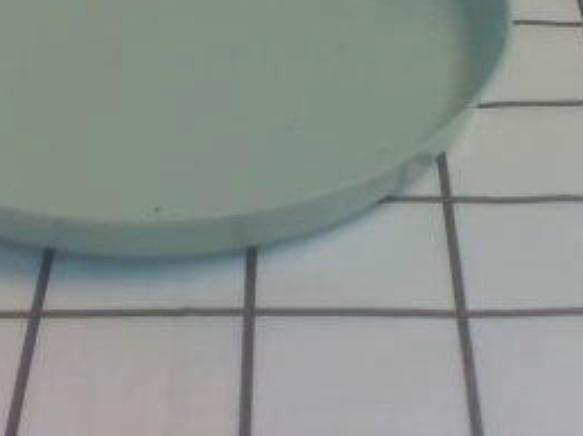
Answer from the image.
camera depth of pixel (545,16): 41 cm
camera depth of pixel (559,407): 29 cm
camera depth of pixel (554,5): 42 cm
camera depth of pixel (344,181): 32 cm
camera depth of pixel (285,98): 37 cm
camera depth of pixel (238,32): 40 cm
